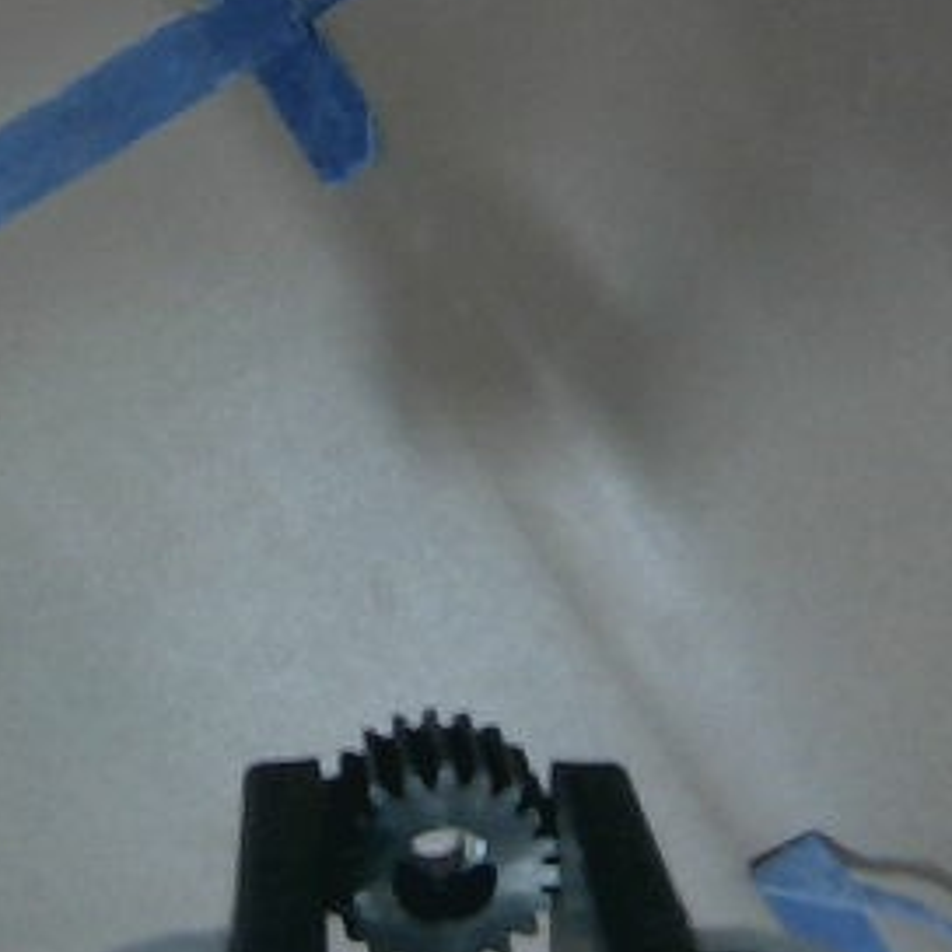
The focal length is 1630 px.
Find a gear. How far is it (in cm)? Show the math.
Location: (453, 859)
Edge pixels: (356, 839), (556, 844)
Size in the image = √((556 − 356)² + (844 − 839)²) = 200 px
Physical size ≈ 1.7 cm
Depth = focal length × physical size / size in the image = 1630 × 1.7 / 200 = 13.9 cm
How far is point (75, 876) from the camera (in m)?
0.223
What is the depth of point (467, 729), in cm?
14.6
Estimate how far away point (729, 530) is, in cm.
19.6
